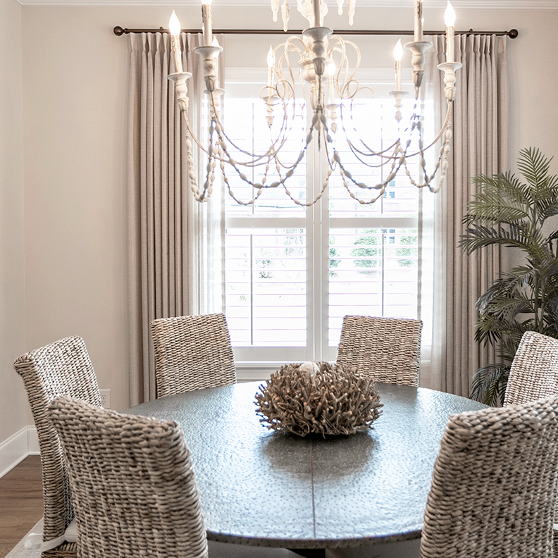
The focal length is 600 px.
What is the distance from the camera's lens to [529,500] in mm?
1322

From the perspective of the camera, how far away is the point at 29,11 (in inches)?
149

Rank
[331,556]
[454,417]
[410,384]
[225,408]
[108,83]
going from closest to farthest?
[454,417] → [331,556] → [225,408] → [410,384] → [108,83]

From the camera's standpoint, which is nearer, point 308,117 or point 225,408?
point 225,408

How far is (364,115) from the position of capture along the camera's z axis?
12.3ft

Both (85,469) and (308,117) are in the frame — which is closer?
(85,469)

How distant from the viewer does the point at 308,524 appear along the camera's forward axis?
56.2 inches

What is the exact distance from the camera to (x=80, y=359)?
2.31 m

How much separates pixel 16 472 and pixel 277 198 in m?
2.22

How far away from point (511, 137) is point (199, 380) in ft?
7.98

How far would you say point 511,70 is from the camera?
367 centimetres

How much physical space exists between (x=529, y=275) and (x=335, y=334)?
1301mm

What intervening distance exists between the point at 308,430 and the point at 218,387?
88cm

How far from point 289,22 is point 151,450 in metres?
3.23

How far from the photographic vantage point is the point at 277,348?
390 cm

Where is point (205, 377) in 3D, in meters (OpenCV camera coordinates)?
(-0.35, 0.47, 2.95)

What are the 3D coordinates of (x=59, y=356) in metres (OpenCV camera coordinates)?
(-0.76, 0.27, 2.19)

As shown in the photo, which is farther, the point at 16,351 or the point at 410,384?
the point at 16,351

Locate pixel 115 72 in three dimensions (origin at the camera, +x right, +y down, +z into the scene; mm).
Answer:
(-1019, -1292, 3775)

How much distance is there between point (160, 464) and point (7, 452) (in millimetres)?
2875

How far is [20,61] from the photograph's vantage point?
378 cm

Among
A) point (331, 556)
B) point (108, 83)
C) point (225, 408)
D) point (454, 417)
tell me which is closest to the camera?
point (454, 417)

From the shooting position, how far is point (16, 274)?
150 inches
